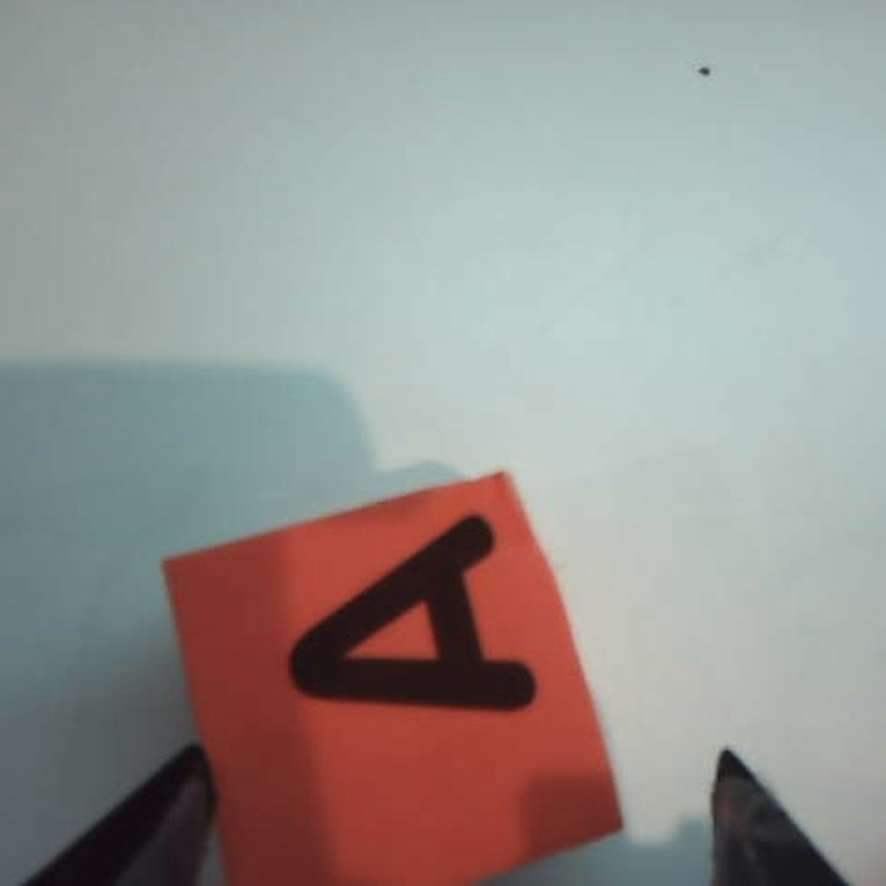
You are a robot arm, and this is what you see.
Q: How far must the arm move sideways so the gripper is aligned with the orange block?
A: 10 millimeters to the left.
Q: How far must I push the gripper forward so the fingertips line up with the orange block?
A: 12 millimeters.
